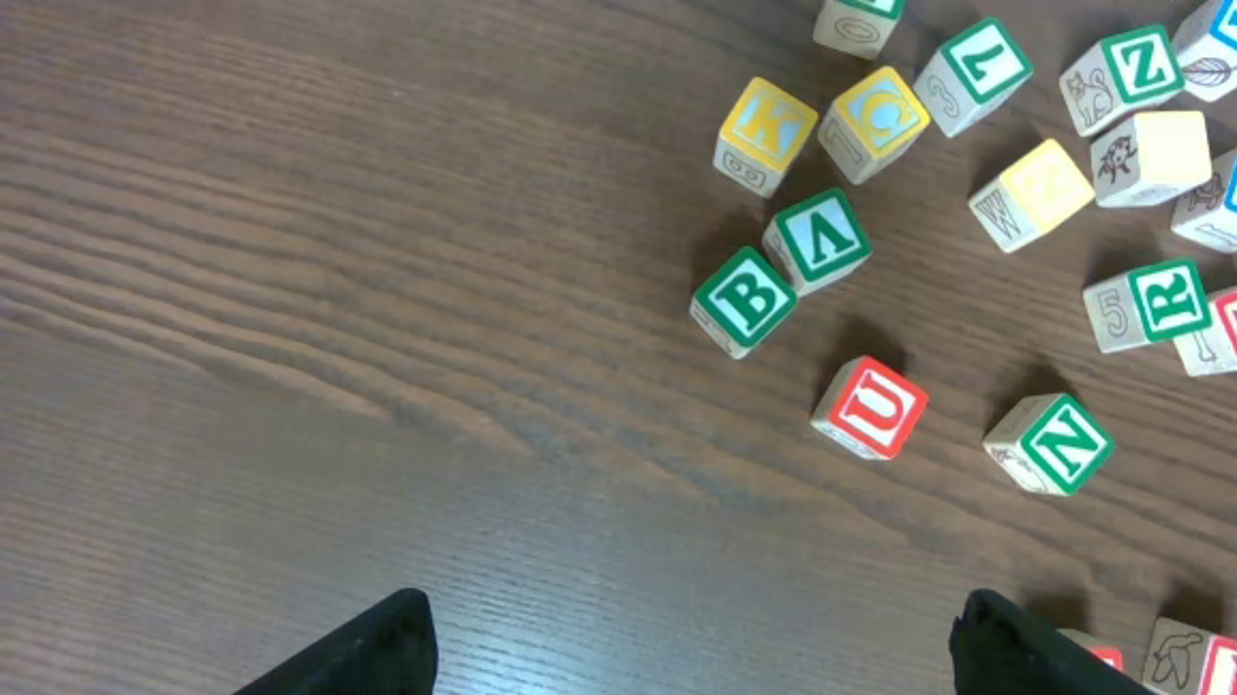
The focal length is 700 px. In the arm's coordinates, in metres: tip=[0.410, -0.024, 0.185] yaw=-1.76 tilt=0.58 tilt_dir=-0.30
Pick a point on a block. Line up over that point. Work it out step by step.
Block: pixel (767, 127)
Where the gripper would land: (650, 523)
Gap right in the image ≈ 0.041 m
Gap up in the image ≈ 0.156 m
Image right, in the arm's axes = (cos(yaw), sin(yaw)) = (cos(-1.76), sin(-1.76)) = (-0.188, -0.982)
Image up, in the arm's axes = (-sin(yaw), cos(yaw)) = (0.982, -0.188)
Move = gap right × image right + gap up × image up = 0.041 × (-0.188, -0.982) + 0.156 × (0.982, -0.188) = (0.145, -0.070) m
Target = tip + move = (0.410, -0.024) + (0.145, -0.070) = (0.555, -0.094) m
Length of the move = √(0.145² + (-0.070)²) = 0.161 m
Lined up to begin with (within 0.02 m)? 0.161 ≥ 0.02, so no
